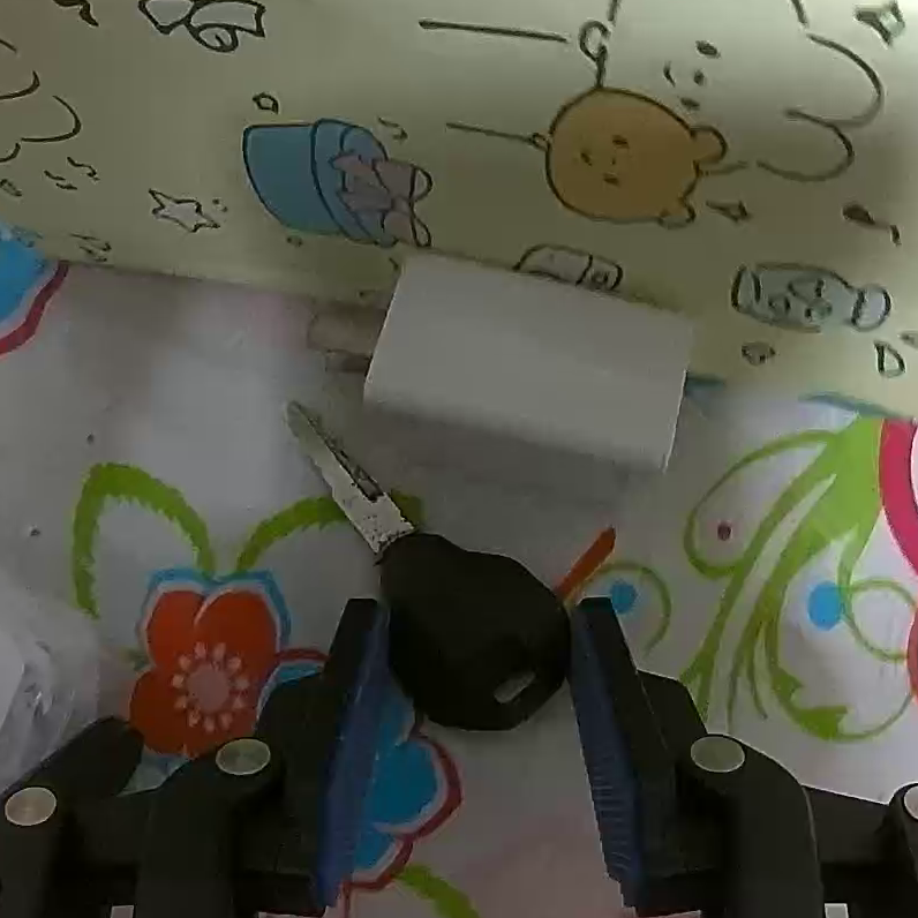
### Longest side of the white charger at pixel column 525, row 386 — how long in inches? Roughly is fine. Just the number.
2

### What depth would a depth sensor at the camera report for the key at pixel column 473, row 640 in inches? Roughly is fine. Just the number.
5

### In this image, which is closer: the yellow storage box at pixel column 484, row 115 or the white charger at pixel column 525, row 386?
yellow storage box

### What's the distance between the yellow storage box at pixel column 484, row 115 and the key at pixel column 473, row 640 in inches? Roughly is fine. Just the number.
3

